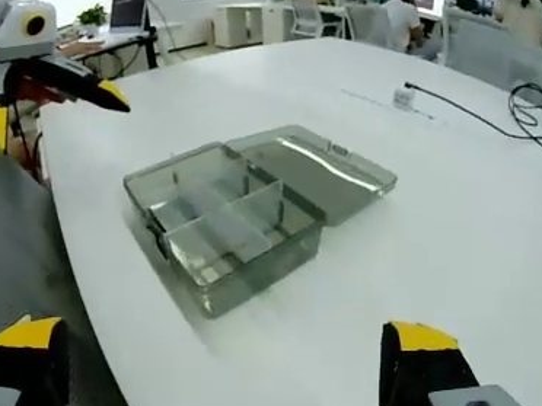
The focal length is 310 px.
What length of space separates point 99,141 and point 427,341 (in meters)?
0.510

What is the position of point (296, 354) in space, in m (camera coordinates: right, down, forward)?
(0.021, 0.106, 0.197)

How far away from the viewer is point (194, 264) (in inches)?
9.88

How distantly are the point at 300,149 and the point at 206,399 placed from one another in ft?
0.944

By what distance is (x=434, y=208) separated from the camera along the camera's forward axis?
0.320 metres

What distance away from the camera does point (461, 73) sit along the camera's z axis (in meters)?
0.877

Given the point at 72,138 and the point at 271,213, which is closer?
the point at 271,213

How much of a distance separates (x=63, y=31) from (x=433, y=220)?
393.3cm

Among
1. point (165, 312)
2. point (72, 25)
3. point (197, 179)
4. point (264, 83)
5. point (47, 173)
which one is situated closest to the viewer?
point (165, 312)

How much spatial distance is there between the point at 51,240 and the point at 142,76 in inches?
25.47

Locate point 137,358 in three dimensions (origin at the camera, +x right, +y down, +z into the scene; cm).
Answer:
(-9.1, 11.4, 18.6)

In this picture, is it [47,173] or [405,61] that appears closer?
[47,173]

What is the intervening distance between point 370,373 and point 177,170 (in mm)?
263

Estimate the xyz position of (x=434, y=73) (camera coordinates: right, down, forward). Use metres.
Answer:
(0.542, -0.400, 0.829)

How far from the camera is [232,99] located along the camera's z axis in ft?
1.882

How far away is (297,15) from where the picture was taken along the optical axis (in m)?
3.321

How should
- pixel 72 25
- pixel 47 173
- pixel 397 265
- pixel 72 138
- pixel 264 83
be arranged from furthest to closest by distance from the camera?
pixel 72 25 → pixel 264 83 → pixel 72 138 → pixel 47 173 → pixel 397 265

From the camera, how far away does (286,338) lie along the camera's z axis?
208mm

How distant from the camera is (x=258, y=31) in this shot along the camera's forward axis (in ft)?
14.942

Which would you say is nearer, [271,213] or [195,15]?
[271,213]

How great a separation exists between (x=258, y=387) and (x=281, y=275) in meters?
0.094

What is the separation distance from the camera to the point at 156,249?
27.1 cm

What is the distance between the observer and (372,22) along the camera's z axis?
1807 millimetres
